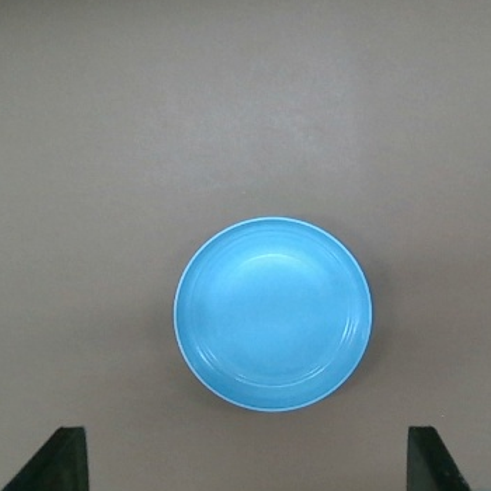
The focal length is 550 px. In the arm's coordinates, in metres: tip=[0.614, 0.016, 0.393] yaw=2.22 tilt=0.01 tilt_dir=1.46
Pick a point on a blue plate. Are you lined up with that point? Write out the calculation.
Blue plate: at (271, 307)
Going straight down, the gripper lands at: (270, 256)
Offset right in the image: about 0.000 m
Offset up in the image: about -0.053 m
Image right, in the arm's axes = (cos(yaw), sin(yaw)) = (cos(2.22), sin(2.22)) = (-0.605, 0.797)
Image up, in the arm's axes = (-sin(yaw), cos(yaw)) = (-0.797, -0.605)
Move = offset right * image right + offset up * image up = 0.000 * (-0.605, 0.797) + (-0.053) * (-0.797, -0.605) = (0.042, 0.032) m
Goal = tip + move = (0.614, 0.016) + (0.042, 0.032) = (0.656, 0.048) m
Distance to move = sqrt(0.042^2 + 0.032^2) = 0.053 m
Lined up (within 0.02 m)? 0.053 >= 0.02, so no
